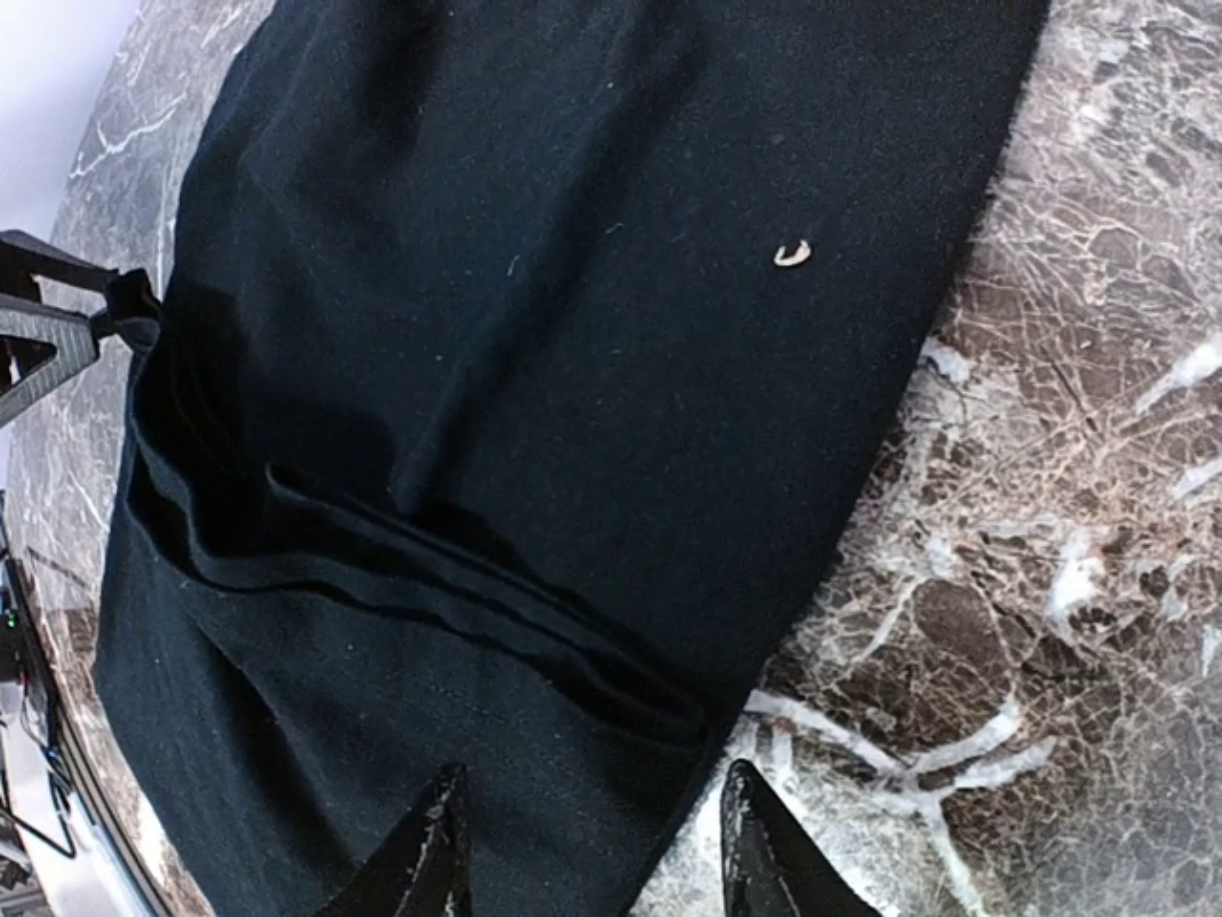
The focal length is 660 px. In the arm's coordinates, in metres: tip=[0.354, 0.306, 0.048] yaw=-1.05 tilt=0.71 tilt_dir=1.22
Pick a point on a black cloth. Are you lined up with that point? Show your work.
Black cloth: pixel (499, 449)
Where the gripper would land if lowered straight down: (664, 741)
Offset right in the picture ≈ -0.037 m
Offset up in the picture ≈ 0.058 m
Picture right, in the arm's axes = (cos(yaw), sin(yaw)) = (cos(-1.05), sin(-1.05)) = (0.498, -0.867)
Picture up, in the arm's axes = (-sin(yaw), cos(yaw)) = (0.867, 0.498)
Move = offset right * picture right + offset up * picture up = -0.037 * (0.498, -0.867) + 0.058 * (0.867, 0.498) = (0.032, 0.061) m
New position = tip + move = (0.354, 0.306) + (0.032, 0.061) = (0.386, 0.367) m
Distance to move = sqrt(0.032^2 + 0.061^2) = 0.069 m
Lined up (within 0.02 m)? 0.069 >= 0.02, so no
